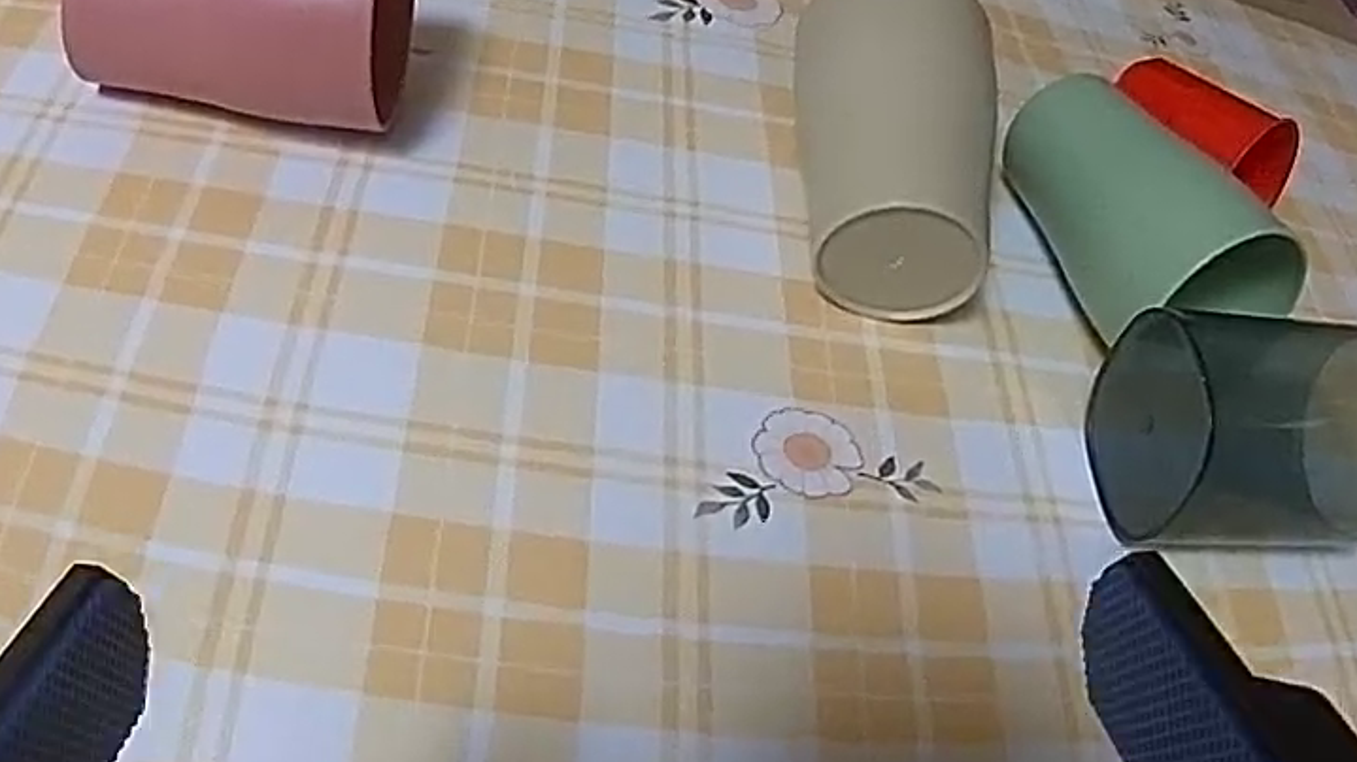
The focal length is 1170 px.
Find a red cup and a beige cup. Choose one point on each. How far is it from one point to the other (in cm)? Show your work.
Red cup: at (1220, 125), depth ≈ 38.7 cm
Beige cup: at (895, 48), depth ≈ 35.9 cm
Offset in the image plane ≈ 13.6 cm
Depth offset = 38.7 − 35.9 = 2.8 cm
Total distance = √(offset in the image plane² + depth offset²) = √(13.6² + 2.8²) = 13.9 cm
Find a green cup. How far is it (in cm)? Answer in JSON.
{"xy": [1146, 217], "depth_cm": 33.2}
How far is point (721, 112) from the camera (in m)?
0.420
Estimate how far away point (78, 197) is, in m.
0.330
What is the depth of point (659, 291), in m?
0.349
